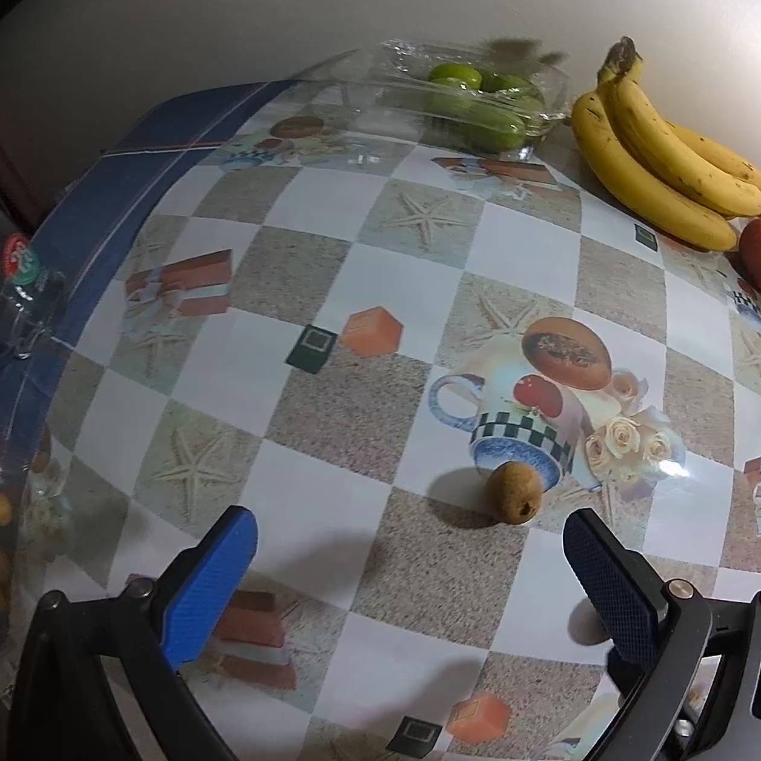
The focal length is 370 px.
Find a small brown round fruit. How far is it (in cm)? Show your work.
Location: (514, 493)
Edge pixels: (491, 504), (541, 481)
Apparent size = sqrt((541 - 491)^2 + (504 - 481)^2) = 55 px
Actual size: about 2.2 cm
Distance = focal length * actual size / apparent size = 370 * 2.2 / 55 = 14.8 cm
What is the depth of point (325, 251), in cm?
20.2
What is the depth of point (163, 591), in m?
0.062
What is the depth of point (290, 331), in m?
0.186
